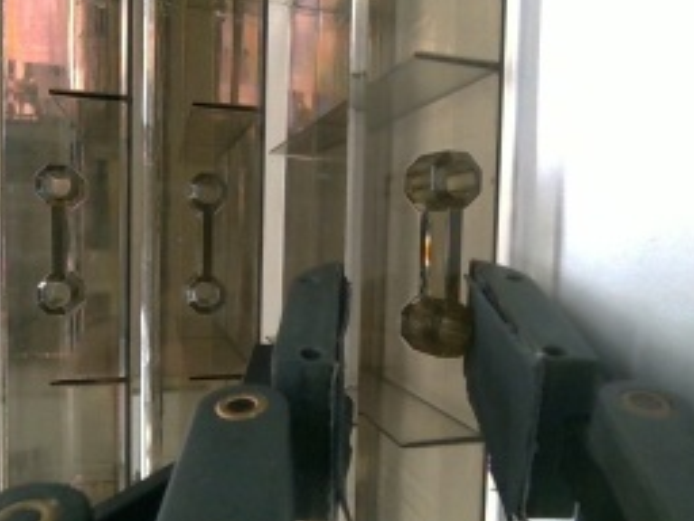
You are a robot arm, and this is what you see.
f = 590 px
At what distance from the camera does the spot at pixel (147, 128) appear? 148 millimeters
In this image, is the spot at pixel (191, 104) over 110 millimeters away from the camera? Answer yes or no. Yes
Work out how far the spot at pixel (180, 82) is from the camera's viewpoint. 150 millimeters
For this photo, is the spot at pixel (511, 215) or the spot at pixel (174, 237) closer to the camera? The spot at pixel (511, 215)
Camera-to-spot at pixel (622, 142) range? 90 millimeters
